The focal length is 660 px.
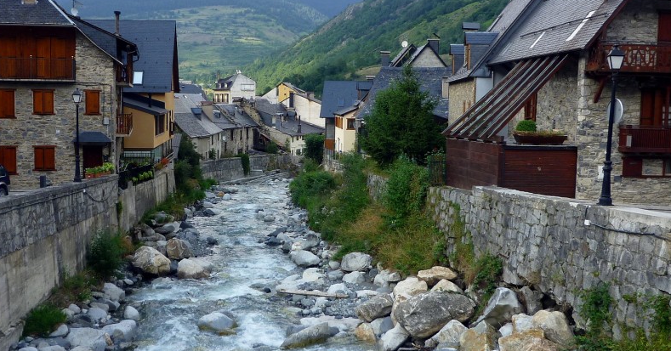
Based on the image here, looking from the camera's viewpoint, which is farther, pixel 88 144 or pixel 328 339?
pixel 88 144

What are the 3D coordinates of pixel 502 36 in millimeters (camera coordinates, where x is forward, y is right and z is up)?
(30235, 7477, 6287)

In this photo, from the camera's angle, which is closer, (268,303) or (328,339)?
(328,339)

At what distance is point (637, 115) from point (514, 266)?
8265mm

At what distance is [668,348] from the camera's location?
11015 mm

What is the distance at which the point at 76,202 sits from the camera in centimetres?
2121

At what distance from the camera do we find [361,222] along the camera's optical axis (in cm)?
2773

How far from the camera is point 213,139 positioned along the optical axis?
63135 mm

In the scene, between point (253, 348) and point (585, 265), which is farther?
point (253, 348)

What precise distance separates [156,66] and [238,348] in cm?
2742

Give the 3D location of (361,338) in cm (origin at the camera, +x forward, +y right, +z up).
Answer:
(1705, 64, -416)

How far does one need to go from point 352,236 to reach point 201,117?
135 feet

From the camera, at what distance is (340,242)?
28064 millimetres

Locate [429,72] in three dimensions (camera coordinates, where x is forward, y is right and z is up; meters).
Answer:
(49.59, 6.92, 7.66)

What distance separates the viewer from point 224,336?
17.5 metres

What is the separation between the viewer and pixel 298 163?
248ft

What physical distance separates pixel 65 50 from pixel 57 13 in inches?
67.6

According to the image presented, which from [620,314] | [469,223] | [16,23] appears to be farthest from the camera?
[16,23]

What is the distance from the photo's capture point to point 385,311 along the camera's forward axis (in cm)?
1828

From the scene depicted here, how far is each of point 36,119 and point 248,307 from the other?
16.6 meters

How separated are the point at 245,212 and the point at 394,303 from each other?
2499 centimetres

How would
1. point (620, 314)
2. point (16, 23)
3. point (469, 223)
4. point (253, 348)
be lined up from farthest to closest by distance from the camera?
point (16, 23) → point (469, 223) → point (253, 348) → point (620, 314)

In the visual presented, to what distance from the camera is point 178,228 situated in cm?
3263
